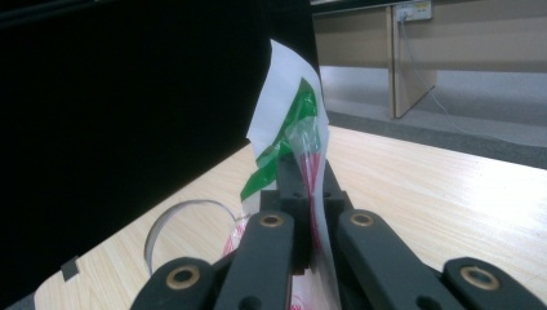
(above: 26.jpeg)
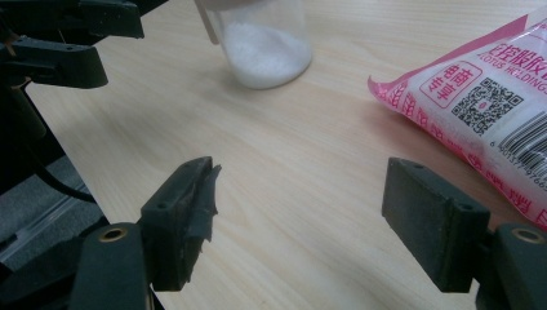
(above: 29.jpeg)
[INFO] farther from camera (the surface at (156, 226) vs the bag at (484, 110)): The bag at (484, 110).
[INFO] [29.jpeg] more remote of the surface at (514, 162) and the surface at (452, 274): The surface at (514, 162).
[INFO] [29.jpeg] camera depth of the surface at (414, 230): 80 mm.
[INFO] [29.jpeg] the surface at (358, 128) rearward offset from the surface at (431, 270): 126 mm.
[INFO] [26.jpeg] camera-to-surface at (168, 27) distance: 951 mm.
